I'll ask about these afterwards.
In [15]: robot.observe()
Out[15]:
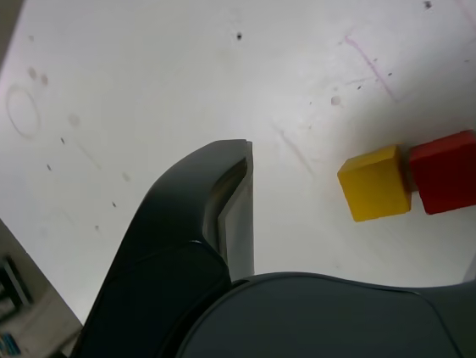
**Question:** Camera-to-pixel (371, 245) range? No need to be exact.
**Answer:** ~28 centimetres

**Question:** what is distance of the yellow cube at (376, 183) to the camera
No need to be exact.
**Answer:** ~23 centimetres

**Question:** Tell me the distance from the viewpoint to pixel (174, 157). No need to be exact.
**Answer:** ~35 centimetres

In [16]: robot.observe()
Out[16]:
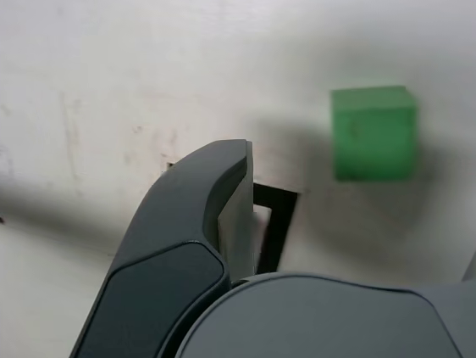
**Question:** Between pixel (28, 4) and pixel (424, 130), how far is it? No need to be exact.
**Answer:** ~26 centimetres

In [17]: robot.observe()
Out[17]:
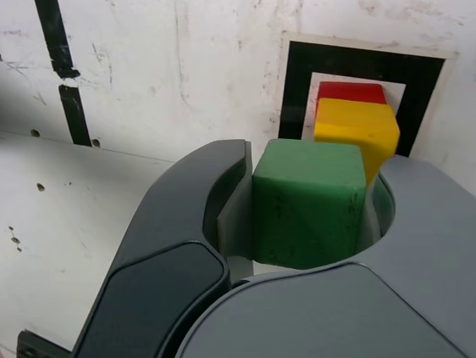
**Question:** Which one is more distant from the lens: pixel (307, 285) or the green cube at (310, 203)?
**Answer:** The green cube at (310, 203)

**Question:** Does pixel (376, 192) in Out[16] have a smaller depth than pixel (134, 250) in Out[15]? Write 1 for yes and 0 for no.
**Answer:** 0

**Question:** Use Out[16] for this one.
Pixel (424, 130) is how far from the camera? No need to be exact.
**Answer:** ~20 centimetres

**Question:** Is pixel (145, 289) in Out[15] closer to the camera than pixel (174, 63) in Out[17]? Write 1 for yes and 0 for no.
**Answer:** 1

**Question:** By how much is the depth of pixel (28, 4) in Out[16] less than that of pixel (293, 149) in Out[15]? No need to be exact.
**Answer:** 8 centimetres

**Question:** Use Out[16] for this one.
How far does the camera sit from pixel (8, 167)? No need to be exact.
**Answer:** ~28 centimetres

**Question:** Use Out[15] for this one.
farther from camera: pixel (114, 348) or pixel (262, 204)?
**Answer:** Pixel (262, 204)

